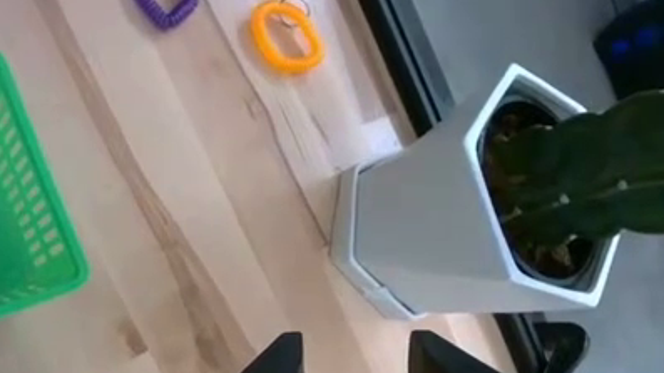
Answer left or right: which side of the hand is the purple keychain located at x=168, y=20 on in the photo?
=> left
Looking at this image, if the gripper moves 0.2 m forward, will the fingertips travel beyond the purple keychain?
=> no
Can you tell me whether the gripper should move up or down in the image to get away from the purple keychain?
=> down
